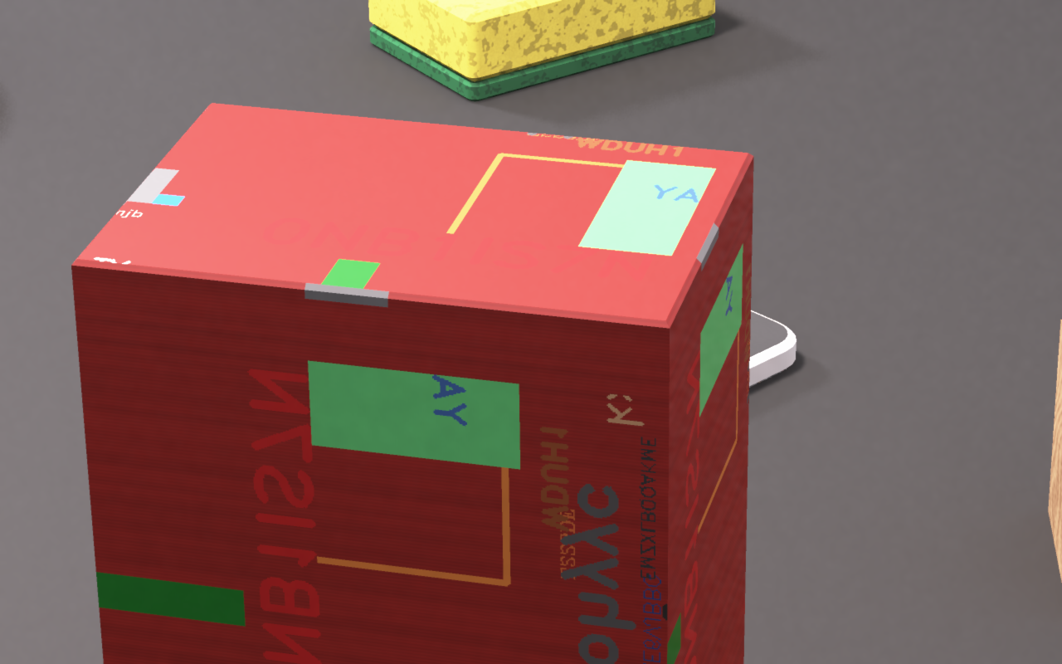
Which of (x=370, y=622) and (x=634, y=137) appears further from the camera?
(x=634, y=137)

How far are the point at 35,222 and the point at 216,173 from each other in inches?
15.81

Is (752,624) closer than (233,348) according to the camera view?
No

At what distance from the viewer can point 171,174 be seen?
54.9cm

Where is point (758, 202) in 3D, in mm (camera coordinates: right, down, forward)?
(63, -36, 947)

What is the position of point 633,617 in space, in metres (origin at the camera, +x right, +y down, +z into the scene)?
(0.016, 0.044, 0.524)

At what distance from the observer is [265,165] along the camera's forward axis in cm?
55.1

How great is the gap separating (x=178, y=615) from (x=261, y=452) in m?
0.035

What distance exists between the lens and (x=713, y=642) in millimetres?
565

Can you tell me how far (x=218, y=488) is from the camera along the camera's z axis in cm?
53.3

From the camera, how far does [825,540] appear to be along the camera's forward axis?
782mm

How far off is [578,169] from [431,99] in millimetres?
470

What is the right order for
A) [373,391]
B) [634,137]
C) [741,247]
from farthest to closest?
[634,137] > [741,247] > [373,391]

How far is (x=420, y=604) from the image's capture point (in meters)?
0.533

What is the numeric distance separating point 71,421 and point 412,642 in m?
0.317

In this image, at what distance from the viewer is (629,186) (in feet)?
1.780

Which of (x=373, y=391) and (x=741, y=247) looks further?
(x=741, y=247)

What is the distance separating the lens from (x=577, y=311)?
0.503 metres

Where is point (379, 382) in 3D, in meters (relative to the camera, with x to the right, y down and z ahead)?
(-0.023, 0.008, 0.516)

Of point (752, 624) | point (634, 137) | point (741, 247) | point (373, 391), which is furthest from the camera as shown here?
point (634, 137)

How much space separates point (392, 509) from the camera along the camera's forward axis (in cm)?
52.6

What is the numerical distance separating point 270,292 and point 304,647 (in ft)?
0.206

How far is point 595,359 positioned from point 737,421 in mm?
66
